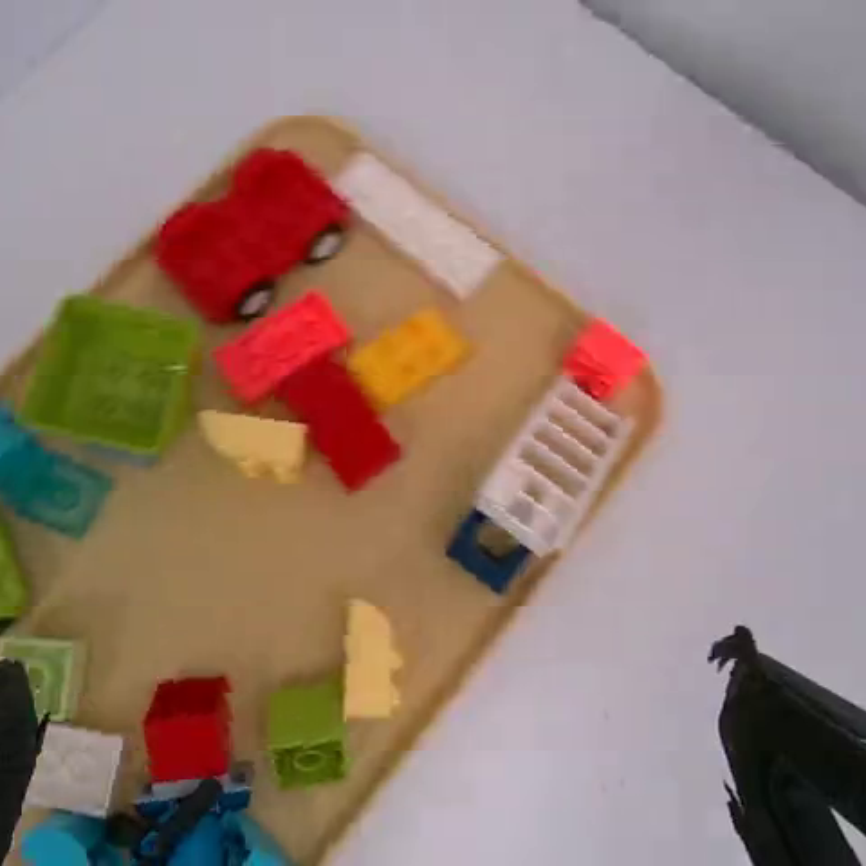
<question>In the gripper frame, how far must I translate up or down so I'm aligned with the green block at pixel column 307, row 713? Report lengths in centimeters. Count up as positive.</question>
<answer>-16.6</answer>
<question>Which way is the green block at pixel column 307, row 713 from the gripper, left or right?</question>
<answer>left</answer>
<question>Does the end effector need a leftward or rightward shift to align with the pale yellow block at pixel column 266, row 446?</question>
<answer>left</answer>
